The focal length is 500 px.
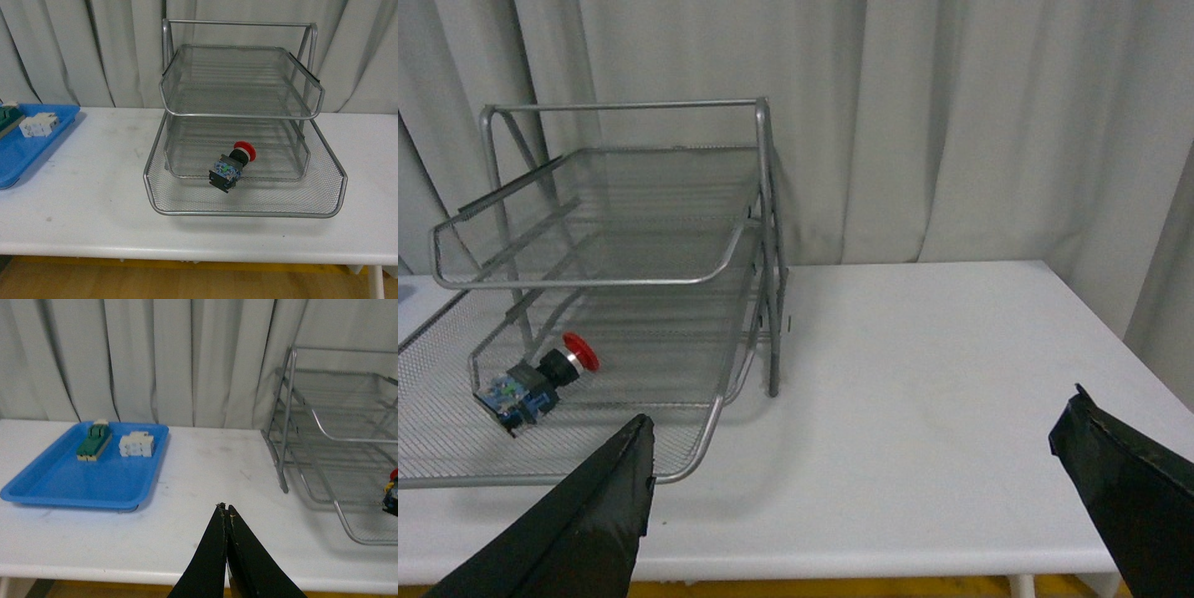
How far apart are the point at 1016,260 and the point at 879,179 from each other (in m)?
0.255

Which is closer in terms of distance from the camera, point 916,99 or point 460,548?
point 460,548

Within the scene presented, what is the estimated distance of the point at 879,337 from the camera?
581mm

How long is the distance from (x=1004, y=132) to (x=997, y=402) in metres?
0.345

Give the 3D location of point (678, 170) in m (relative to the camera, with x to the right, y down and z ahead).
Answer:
(-0.153, -0.175, 0.642)

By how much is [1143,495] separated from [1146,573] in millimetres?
13

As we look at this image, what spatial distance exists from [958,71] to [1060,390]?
37.4cm

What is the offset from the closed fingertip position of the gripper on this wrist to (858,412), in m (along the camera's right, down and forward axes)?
(0.052, 0.081, 0.375)

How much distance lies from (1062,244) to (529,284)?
2.241 feet

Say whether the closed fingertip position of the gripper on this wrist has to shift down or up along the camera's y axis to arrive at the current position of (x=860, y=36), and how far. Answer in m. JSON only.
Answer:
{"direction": "up", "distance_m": 0.330}

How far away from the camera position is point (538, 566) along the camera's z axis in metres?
0.063

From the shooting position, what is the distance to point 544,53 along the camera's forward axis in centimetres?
55.8

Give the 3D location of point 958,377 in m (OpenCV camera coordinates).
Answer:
(0.171, 0.075, 0.518)

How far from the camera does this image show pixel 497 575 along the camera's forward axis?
62mm

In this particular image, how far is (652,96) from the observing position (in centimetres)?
59.7

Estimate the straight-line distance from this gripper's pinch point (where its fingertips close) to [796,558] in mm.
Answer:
297

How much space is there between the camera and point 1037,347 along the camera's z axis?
556mm

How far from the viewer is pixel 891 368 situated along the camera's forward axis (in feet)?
1.750

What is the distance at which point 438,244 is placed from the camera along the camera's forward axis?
1.308ft

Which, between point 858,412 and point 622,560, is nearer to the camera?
point 622,560

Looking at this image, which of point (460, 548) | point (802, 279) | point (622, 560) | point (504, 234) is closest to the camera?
point (622, 560)

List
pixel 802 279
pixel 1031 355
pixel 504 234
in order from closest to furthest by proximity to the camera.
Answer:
1. pixel 504 234
2. pixel 1031 355
3. pixel 802 279

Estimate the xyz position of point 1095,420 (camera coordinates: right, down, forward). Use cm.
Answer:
(5.4, 2.1, 8.9)

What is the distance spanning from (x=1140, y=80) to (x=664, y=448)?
2.117ft

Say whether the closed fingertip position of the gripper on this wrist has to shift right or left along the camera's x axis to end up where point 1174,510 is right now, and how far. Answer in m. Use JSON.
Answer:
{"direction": "right", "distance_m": 0.048}

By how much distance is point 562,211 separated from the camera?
0.612m

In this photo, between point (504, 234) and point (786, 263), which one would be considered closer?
point (504, 234)
